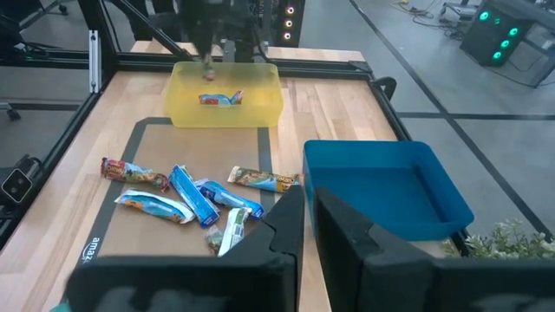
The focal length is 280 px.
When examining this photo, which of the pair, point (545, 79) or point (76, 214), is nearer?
point (76, 214)

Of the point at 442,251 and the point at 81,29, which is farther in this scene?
the point at 81,29

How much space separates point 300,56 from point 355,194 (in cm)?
53.0

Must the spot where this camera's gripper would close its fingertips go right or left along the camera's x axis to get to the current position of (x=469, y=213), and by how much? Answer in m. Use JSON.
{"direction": "right", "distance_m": 0.295}

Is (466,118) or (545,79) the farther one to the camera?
(545,79)

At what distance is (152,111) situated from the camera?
65.1 cm

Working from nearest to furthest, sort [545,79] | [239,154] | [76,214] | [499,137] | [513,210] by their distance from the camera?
[76,214]
[239,154]
[513,210]
[499,137]
[545,79]

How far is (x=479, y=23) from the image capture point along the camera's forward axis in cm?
303.5

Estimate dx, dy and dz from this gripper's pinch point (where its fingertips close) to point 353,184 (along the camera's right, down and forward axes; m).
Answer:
(0.141, 0.040, 0.444)

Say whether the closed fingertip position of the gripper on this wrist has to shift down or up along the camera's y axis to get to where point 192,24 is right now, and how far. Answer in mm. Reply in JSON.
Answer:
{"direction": "up", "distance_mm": 262}

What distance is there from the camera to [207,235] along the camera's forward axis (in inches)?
17.61

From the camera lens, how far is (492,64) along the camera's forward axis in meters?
3.017

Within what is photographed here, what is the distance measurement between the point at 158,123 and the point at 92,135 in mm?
132

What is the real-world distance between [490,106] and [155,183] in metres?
2.893

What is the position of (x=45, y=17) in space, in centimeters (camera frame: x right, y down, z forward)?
(-220.1, -130.5, 264.7)

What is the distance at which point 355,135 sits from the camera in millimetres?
659

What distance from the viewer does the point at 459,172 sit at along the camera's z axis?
1.833 meters

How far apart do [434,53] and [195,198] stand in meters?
3.431

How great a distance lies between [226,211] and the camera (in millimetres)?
479

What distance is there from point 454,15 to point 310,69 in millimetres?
4015

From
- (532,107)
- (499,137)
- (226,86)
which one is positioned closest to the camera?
(226,86)

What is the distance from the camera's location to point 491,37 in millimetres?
2911

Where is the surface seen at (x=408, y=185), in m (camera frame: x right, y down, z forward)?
(0.266, 0.063, 0.560)

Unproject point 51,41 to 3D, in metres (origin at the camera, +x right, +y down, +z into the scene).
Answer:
(-1.921, -0.970, 2.370)

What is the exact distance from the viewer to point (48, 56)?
73.7 centimetres

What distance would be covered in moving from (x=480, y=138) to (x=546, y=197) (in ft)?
1.810

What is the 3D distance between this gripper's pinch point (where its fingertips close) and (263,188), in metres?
0.413
